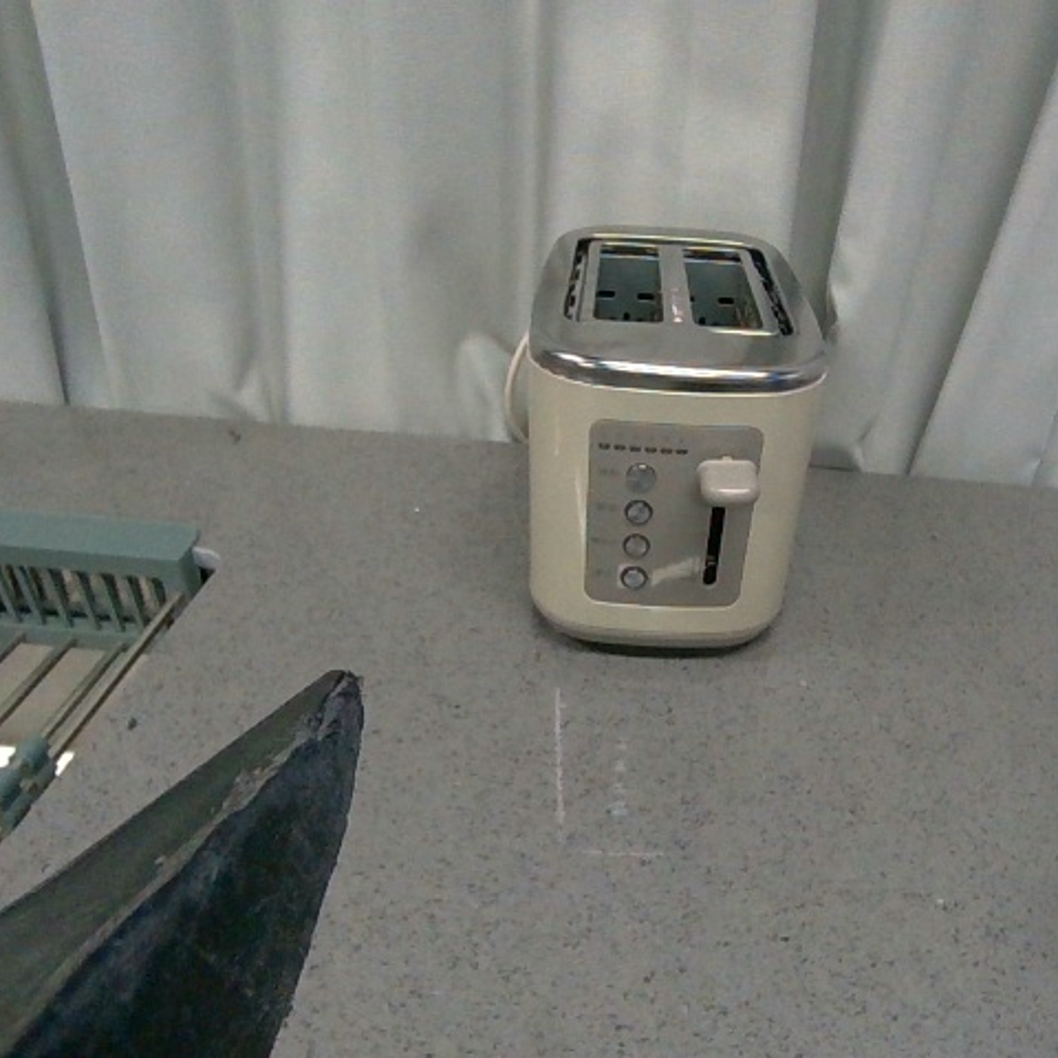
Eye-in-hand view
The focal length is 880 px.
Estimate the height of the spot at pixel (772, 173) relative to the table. ~0.227 m
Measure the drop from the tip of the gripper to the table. ~0.269 m
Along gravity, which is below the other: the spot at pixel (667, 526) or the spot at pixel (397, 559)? the spot at pixel (397, 559)
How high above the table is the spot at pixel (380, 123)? ~0.242 m
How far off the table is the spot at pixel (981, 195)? ~0.222 m
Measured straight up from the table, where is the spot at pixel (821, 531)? ~0.000 m
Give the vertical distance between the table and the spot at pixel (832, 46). ~0.305 m
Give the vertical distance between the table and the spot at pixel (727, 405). ~0.169 m
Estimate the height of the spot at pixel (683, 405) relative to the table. ~0.168 m
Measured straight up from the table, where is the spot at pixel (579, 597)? ~0.048 m
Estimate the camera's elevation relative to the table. ~0.339 m
